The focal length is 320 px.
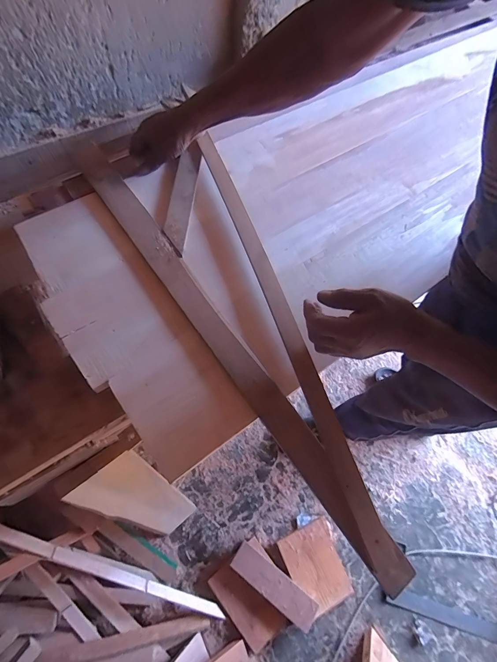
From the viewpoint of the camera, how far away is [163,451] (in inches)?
15.55

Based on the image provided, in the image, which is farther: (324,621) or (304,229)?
(324,621)

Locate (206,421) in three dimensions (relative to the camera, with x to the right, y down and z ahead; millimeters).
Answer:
(-54, 116, 415)

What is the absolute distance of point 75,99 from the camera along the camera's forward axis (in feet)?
2.432

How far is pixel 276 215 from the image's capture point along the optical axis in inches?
22.06

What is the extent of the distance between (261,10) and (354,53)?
66.0 cm

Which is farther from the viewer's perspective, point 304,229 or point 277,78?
point 304,229

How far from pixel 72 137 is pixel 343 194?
662mm

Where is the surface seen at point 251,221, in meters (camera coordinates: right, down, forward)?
(0.006, -0.187, 0.551)

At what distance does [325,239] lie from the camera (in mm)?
548

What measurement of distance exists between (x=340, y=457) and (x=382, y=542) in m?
0.096

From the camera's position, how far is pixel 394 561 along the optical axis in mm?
359

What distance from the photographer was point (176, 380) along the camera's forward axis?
0.434 meters

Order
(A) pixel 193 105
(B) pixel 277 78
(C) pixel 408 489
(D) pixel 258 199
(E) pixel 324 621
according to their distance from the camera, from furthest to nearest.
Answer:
(C) pixel 408 489 → (E) pixel 324 621 → (D) pixel 258 199 → (A) pixel 193 105 → (B) pixel 277 78

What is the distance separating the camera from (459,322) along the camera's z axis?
44.3 cm

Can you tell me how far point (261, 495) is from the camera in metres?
1.049

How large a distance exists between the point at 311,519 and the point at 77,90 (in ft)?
4.266

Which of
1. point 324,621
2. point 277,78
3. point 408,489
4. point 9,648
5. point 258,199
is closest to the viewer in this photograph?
point 277,78

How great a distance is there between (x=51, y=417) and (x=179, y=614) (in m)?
0.775

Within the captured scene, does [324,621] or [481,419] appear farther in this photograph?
[324,621]

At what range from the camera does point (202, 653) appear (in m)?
0.821

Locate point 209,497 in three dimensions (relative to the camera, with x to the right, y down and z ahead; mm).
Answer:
(-124, 529, 1034)

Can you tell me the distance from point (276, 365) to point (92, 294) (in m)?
0.286
